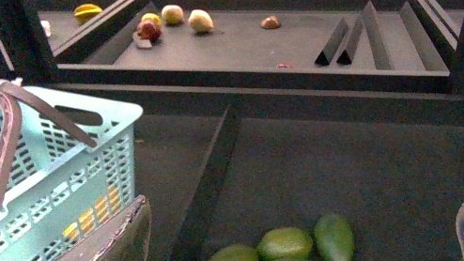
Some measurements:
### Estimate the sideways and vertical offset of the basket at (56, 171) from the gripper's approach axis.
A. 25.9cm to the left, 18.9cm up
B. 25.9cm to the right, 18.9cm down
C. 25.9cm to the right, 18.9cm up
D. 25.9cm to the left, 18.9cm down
D.

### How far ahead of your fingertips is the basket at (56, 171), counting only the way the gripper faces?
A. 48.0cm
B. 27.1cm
B.

